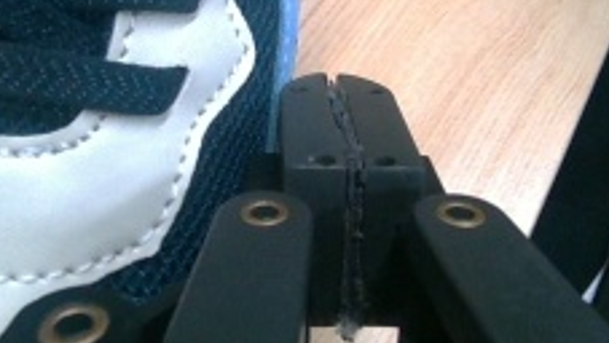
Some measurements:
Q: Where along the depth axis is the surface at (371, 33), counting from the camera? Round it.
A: Close to 16 cm.
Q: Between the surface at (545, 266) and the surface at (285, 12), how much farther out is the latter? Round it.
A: Around 5 cm, I think.
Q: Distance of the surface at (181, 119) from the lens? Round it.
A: It's roughly 11 cm from the lens.
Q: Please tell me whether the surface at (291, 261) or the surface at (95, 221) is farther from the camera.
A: The surface at (95, 221) is farther.
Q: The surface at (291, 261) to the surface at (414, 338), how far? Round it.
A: Roughly 3 cm.
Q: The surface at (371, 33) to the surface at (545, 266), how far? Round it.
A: Approximately 11 cm.
